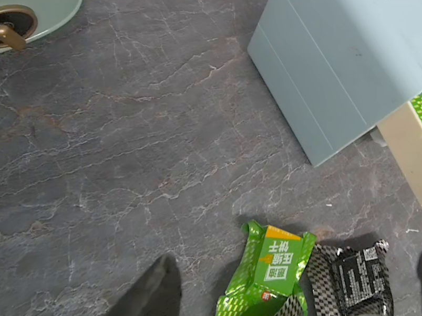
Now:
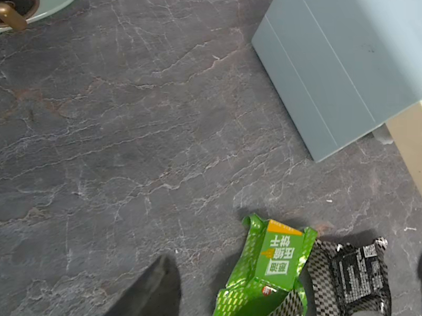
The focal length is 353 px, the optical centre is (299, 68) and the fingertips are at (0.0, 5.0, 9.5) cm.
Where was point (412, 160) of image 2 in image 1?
[404, 160]
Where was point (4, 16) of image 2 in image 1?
[3, 36]
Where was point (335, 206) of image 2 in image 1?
[335, 210]
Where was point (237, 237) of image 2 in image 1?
[236, 243]
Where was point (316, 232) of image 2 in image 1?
[315, 236]
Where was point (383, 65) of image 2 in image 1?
[370, 68]
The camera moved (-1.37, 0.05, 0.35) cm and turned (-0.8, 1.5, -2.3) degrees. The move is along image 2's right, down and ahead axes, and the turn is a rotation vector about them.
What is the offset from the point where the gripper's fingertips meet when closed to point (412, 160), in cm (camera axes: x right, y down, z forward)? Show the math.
Same point in image 1: (404, 160)
Lens distortion: small
Without the rotation = (404, 160) rotated by (0.8, -1.5, 2.3) degrees = (390, 158)
Disparity in x = 390 - 412 = -22 px
Pixels from centre = 390 - 299 = 91 px
Depth = (focal length * move right - pixels from centre * move ahead) / disparity = (353 * (-1.37) - 91 * 0.35) / (-22) = (-483.61 - 31.85) / (-22) = -515.46 / (-22) = 23.4 cm
Right of the camera: about 7.5 cm
Down from the camera: about 5.7 cm
From the fingertips = (right, down, depth) - fingertips = (7.5, 5.7, 23.4) - (0.0, 5.0, 9.5) = (7.5, 0.7, 13.9) cm
Between the fingers? no
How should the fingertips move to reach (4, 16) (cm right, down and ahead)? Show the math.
Same point in image 1: (3, 36)
Lens distortion: small
Without the rotation = (3, 36) rotated by (0.8, -1.5, 2.3) degrees = (-12, 18)
Disparity in x = -12 - 4 = -16 px
Pixels from centre = -12 - 299 = -311 px
Depth = (focal length * move right - pixels from centre * move ahead) / disparity = (353 * (-1.37) - (-311) * 0.35) / (-16) = (-483.61 - (-108.85)) / (-16) = -374.76 / (-16) = 23.4 cm
Right of the camera: about -19.6 cm
Down from the camera: about -3.3 cm
From the fingertips = (right, down, depth) - fingertips = (-19.6, -3.3, 23.4) - (0.0, 5.0, 9.5) = (-19.6, -8.3, 13.9) cm
Between the fingers? no
